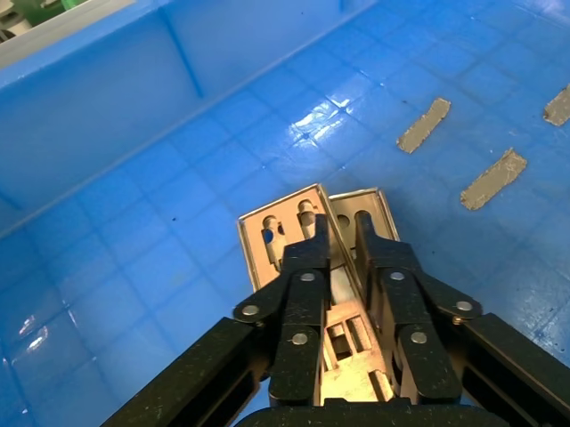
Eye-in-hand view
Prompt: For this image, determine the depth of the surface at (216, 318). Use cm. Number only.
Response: 19

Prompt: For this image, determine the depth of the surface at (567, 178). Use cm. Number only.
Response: 19

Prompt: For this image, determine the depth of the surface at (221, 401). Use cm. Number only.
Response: 9

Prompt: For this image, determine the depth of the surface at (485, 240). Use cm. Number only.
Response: 18

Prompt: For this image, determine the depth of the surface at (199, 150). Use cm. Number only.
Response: 24

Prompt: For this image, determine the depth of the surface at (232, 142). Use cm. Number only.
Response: 24

